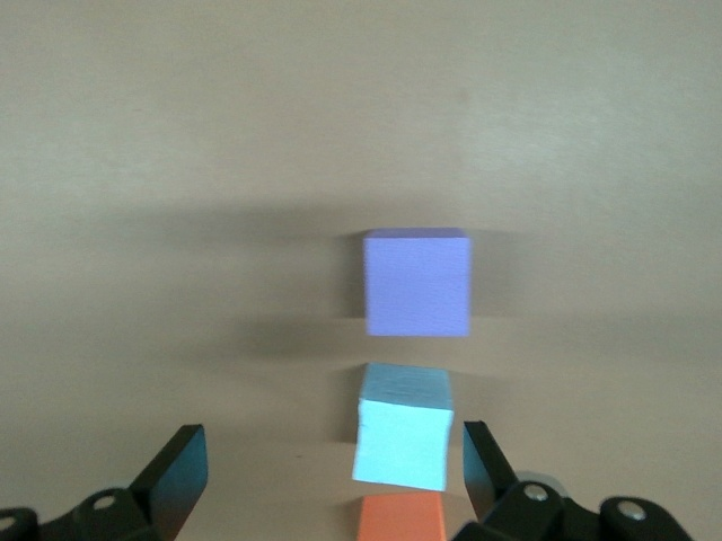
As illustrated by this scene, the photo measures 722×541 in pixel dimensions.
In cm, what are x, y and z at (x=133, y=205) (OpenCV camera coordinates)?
(-17.2, -5.0, 32.4)

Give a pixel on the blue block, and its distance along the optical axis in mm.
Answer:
[404, 428], 278 mm

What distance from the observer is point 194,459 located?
0.139 meters

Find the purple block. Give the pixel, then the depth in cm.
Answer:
[417,283], 25.1 cm

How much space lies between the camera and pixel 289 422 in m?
0.350

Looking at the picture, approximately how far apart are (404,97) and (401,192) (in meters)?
0.062

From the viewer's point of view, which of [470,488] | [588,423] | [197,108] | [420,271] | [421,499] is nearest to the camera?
[470,488]

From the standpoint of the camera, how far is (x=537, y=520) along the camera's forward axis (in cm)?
9.4

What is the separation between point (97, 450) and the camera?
14.73 inches

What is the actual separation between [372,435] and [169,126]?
0.255 meters

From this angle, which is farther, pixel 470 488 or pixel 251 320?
pixel 251 320

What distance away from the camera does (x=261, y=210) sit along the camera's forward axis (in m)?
0.315

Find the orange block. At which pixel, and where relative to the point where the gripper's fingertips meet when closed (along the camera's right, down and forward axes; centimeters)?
[402, 519], offset (4.0, 12.9, 16.8)

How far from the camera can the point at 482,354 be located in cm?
32.2

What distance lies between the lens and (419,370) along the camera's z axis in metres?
0.327

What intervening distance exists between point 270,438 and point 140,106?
0.890 feet

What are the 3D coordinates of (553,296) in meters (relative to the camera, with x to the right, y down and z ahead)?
(0.134, 0.017, 0.307)

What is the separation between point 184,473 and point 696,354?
13.34 inches

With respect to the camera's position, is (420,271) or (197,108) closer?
(420,271)

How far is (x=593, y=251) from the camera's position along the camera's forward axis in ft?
0.978
